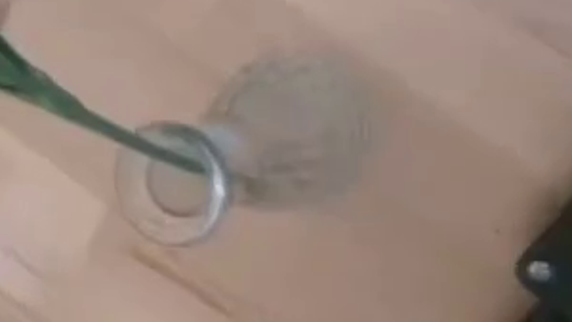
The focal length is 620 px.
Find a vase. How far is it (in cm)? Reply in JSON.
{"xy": [275, 145], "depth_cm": 30.4}
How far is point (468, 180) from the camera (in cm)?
28.4
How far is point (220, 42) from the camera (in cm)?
29.6
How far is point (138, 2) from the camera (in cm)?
30.1
